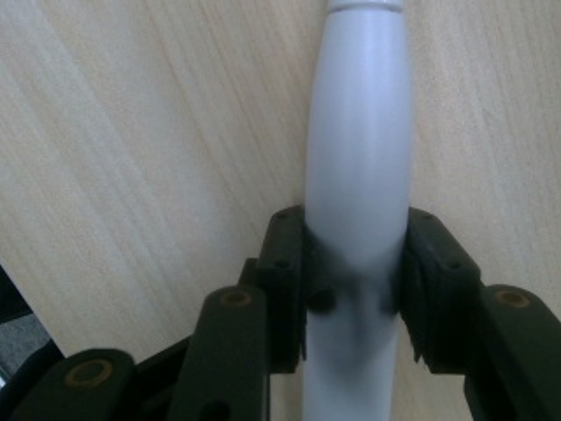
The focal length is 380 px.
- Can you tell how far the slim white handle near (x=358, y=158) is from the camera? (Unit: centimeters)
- 7.9 centimeters or so.
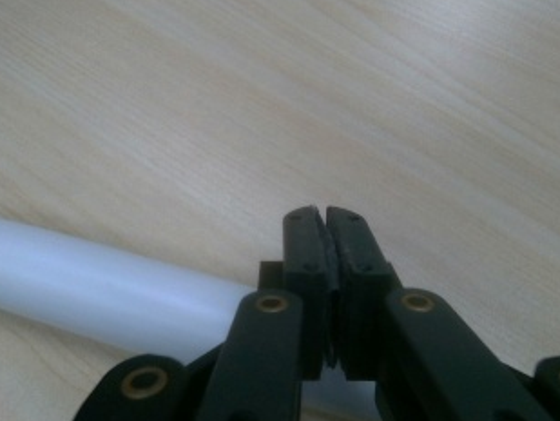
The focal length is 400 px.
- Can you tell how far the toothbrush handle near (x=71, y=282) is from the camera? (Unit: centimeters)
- 11.3 centimeters or so.
